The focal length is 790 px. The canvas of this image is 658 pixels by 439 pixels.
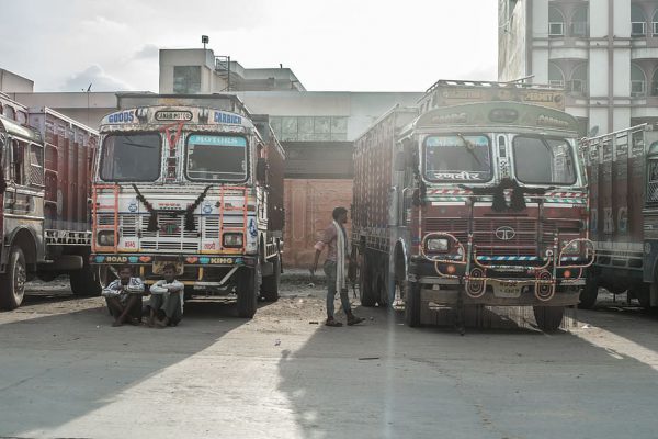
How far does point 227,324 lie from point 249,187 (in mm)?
2181

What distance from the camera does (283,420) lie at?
5.90 m

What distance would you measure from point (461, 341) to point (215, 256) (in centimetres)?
405

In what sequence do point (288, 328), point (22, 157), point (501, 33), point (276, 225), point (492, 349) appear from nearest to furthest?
point (492, 349) → point (288, 328) → point (22, 157) → point (276, 225) → point (501, 33)

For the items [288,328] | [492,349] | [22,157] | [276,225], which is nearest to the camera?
[492,349]

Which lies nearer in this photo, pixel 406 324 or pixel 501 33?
pixel 406 324

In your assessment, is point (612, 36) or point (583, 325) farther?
point (612, 36)

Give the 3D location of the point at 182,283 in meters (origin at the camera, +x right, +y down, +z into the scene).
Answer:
(-2.23, 0.98, 12.09)

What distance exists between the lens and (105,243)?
12.3 metres

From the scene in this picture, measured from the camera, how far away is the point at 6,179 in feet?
44.1

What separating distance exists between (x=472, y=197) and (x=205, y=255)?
4.22 meters

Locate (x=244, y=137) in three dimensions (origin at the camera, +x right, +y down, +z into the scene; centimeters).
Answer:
(-136, -131, 1270)

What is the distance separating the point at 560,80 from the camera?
1499 inches

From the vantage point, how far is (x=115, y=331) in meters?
11.2

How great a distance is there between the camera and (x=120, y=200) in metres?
12.4

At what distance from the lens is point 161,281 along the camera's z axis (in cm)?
1187

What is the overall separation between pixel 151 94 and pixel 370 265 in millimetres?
5574

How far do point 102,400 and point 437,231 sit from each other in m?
5.80

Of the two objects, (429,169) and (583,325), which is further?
(583,325)

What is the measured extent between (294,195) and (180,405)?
796 inches

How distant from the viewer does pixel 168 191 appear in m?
12.4

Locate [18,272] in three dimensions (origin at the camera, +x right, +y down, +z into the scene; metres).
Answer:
(-5.52, 0.94, 14.05)

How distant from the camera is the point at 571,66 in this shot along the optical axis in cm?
3809
